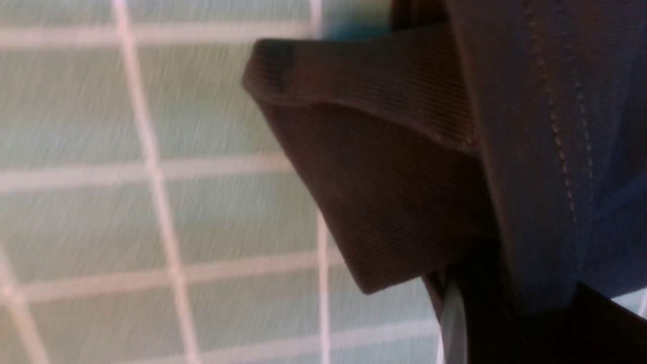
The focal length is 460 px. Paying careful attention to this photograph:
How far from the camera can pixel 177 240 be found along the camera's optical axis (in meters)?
0.136

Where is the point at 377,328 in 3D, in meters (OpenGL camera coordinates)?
(0.019, -0.052, -0.168)

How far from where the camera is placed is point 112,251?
0.133 m

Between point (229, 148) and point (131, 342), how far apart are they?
0.241ft

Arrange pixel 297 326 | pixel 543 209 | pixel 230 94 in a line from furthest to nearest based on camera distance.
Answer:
pixel 297 326 → pixel 230 94 → pixel 543 209

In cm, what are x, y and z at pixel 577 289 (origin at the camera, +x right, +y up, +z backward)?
(5.4, -2.2, -9.7)

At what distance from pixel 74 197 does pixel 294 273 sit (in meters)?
0.069

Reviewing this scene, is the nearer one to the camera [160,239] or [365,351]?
[160,239]

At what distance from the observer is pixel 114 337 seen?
0.476 feet

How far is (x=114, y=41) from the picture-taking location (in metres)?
0.108

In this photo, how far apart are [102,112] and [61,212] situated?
0.103 ft

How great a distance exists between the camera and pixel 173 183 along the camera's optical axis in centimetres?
12.8

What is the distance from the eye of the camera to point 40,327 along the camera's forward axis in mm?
138

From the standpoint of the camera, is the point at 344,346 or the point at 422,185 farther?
the point at 344,346

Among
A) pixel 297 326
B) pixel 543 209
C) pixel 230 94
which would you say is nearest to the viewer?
pixel 543 209

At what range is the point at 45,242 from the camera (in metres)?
0.127

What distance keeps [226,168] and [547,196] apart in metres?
0.082

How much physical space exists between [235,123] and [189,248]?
43mm

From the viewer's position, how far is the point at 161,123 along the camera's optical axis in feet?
0.392

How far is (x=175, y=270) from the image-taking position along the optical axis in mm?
140

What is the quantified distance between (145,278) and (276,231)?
1.64 inches

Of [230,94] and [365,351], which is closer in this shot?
[230,94]

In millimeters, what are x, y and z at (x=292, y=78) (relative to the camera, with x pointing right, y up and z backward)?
(-8, 26, -111)
